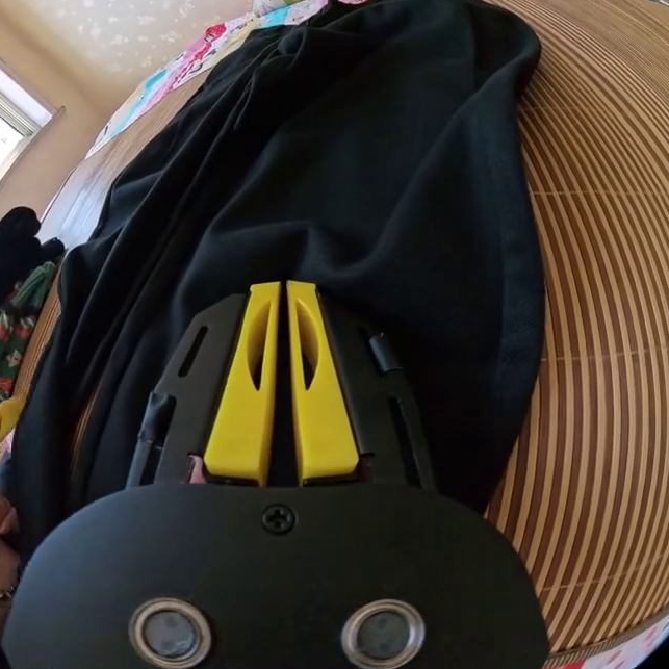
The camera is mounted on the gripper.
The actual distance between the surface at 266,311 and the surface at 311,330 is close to 2 cm.
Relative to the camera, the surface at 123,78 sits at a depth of 82 cm.
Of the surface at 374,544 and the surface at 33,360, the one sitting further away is the surface at 33,360.
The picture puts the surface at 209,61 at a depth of 48 cm.
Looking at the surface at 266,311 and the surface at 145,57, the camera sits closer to the surface at 266,311.
